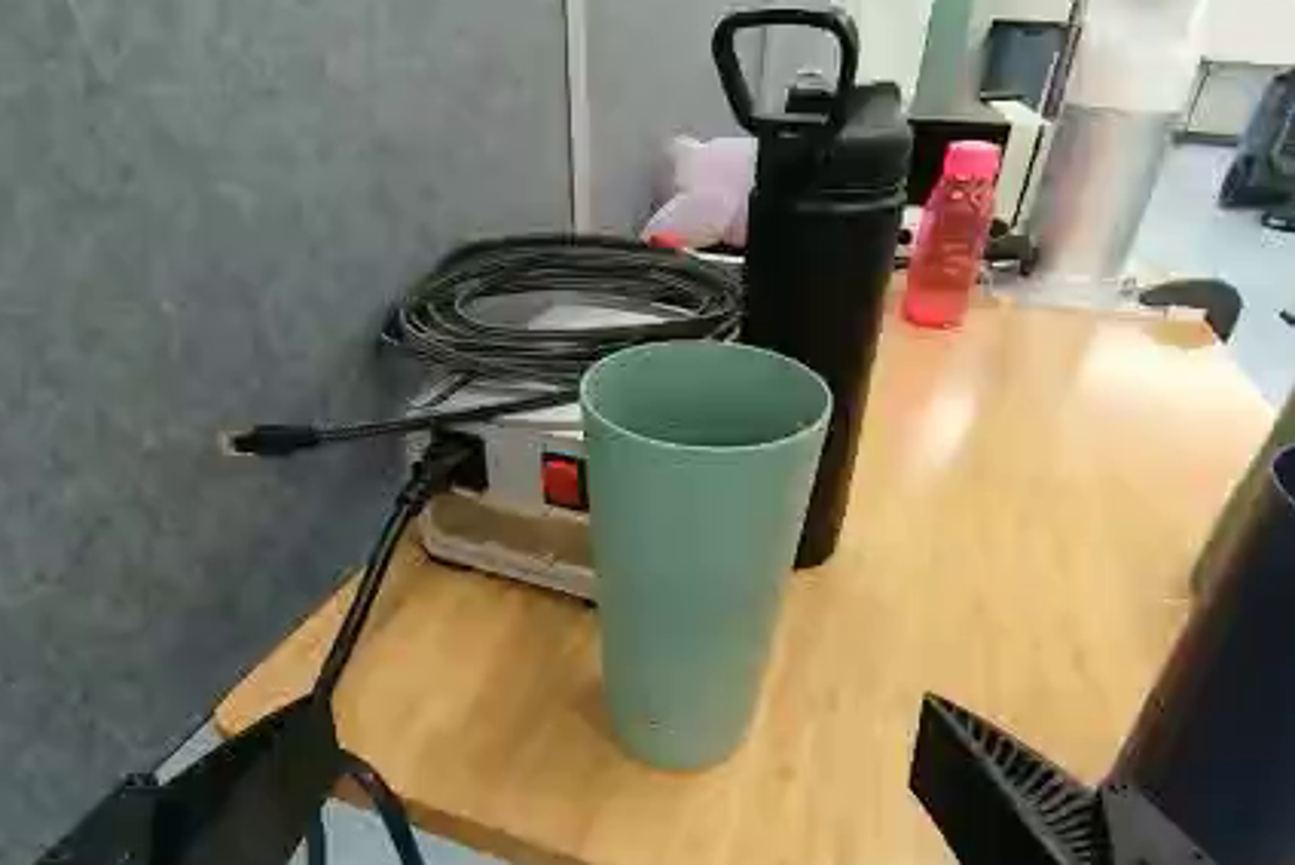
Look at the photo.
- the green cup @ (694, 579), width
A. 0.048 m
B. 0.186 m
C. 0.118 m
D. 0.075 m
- D
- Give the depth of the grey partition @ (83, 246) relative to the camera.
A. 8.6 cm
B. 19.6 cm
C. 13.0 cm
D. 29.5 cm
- D
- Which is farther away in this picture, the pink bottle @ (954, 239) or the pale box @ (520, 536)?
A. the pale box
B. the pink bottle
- B
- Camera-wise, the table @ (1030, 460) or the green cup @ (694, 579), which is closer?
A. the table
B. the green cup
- B
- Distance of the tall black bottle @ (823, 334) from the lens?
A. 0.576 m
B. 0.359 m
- B
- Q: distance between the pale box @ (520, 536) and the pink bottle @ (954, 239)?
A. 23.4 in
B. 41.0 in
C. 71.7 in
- A
